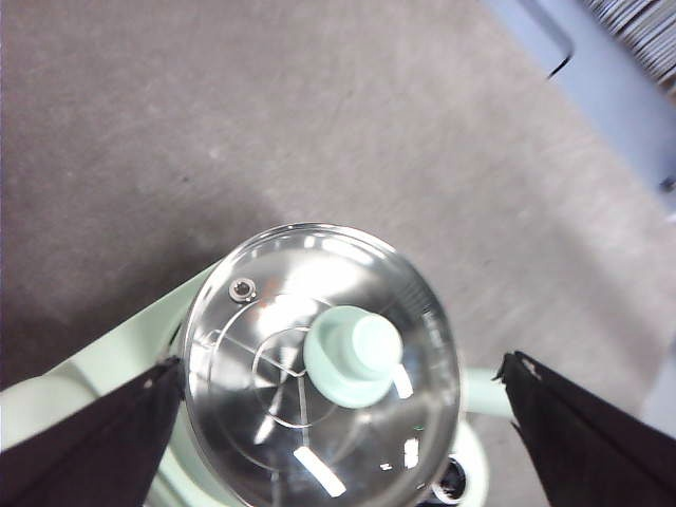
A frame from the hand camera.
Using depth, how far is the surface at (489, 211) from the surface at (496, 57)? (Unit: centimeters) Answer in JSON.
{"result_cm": 28}
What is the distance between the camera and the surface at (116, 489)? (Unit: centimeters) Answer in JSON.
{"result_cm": 9}
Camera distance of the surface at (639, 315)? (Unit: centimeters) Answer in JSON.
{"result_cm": 61}
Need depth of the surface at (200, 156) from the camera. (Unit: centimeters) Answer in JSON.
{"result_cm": 43}
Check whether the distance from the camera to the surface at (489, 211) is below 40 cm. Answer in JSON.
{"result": false}
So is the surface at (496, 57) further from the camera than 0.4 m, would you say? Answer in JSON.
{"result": true}
